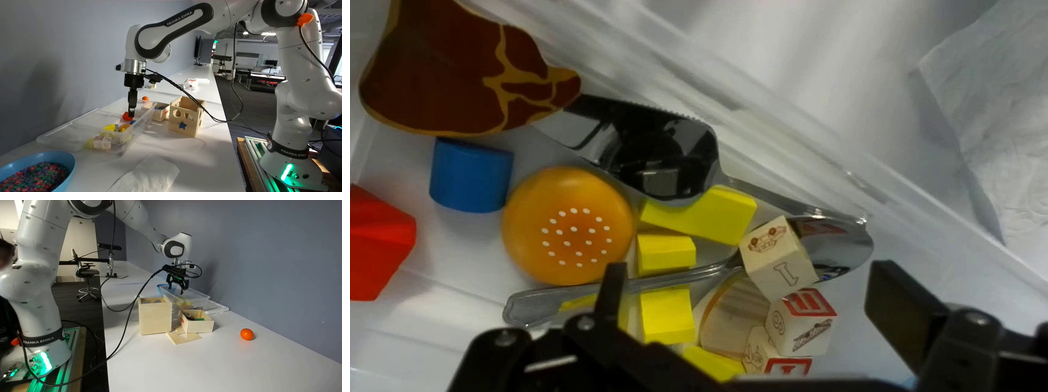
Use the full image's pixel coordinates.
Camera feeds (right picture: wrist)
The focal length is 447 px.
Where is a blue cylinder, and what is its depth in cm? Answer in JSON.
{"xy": [471, 177], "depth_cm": 21.6}
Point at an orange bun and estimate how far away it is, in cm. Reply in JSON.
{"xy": [567, 226], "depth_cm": 23.3}
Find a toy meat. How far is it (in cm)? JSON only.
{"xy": [452, 73], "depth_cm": 19.5}
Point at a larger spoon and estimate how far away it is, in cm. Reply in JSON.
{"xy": [665, 152], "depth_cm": 22.7}
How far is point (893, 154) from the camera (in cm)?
27.7
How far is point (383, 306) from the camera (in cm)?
25.1
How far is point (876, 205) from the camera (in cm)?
29.0
